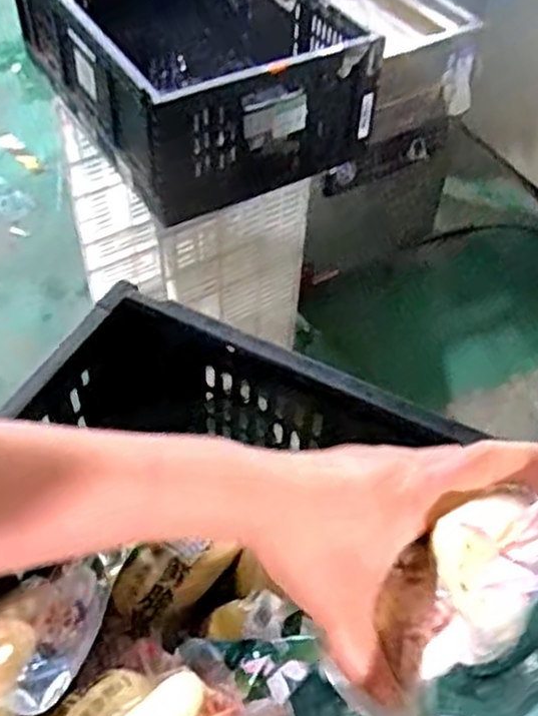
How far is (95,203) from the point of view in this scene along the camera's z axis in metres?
1.639

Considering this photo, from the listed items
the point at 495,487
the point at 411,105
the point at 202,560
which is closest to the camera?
the point at 495,487

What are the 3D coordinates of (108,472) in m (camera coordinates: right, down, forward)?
(-0.072, 0.051, 0.332)

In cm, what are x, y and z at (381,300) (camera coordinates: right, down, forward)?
(29.3, -14.9, 195.0)

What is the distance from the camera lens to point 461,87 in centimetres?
158.1

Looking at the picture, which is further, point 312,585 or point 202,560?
point 202,560

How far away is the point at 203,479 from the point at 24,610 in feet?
0.775

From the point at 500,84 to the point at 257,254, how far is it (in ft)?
2.940

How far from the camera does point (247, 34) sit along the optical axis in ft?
4.388

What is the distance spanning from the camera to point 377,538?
0.319 m

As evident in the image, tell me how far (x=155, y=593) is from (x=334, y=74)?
85.6 centimetres

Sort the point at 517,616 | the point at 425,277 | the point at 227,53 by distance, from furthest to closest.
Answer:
the point at 425,277, the point at 227,53, the point at 517,616

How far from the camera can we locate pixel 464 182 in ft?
6.867

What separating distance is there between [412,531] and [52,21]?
1.191 meters

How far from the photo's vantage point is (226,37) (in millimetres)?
1349

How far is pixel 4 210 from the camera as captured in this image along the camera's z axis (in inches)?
86.19

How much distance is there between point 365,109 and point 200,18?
1.810 ft

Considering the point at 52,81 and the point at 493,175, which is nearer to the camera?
the point at 52,81

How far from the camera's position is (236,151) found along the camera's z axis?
1.166 metres

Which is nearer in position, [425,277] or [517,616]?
[517,616]

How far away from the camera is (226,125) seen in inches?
43.92

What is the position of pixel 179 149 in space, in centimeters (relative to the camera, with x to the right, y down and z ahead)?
(-13.3, -30.9, 111.4)

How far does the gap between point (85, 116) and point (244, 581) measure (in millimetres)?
1005
